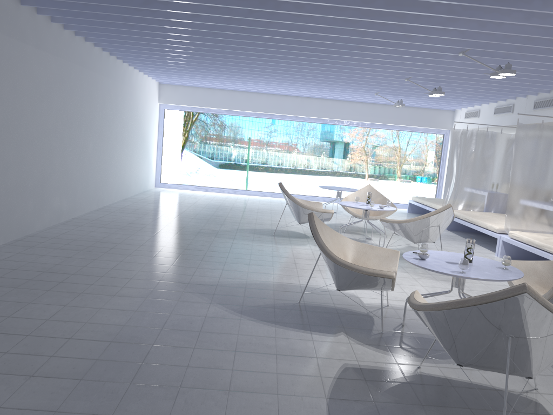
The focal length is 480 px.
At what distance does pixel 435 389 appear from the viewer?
2.66 metres

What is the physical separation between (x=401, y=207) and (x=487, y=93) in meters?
4.12

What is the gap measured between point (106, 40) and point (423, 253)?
537cm

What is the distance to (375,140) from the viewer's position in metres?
13.2

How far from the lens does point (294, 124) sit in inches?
516

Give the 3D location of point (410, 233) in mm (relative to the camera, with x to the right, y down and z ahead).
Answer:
(1645, 322, 5895)

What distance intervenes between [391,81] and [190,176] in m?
7.01

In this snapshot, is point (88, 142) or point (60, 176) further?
point (88, 142)

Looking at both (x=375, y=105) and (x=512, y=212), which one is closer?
(x=512, y=212)

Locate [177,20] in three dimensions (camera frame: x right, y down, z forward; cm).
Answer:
(-102, -194, 497)

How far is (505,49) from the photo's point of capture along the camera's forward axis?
5.05m

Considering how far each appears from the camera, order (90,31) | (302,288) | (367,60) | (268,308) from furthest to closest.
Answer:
(367,60), (90,31), (302,288), (268,308)

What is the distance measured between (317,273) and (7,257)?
2.99 m

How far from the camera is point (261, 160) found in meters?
13.2

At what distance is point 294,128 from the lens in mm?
13136

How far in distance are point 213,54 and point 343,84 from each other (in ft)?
9.26

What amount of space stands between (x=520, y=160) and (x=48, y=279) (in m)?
5.93

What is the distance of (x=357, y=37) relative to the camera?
16.5 ft

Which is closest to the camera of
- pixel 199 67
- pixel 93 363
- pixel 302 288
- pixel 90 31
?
pixel 93 363

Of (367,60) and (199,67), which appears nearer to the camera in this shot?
(367,60)

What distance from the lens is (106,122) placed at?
777 centimetres

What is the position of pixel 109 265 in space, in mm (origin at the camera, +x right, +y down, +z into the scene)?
(-1581, 549, 4529)

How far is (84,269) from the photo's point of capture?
432cm
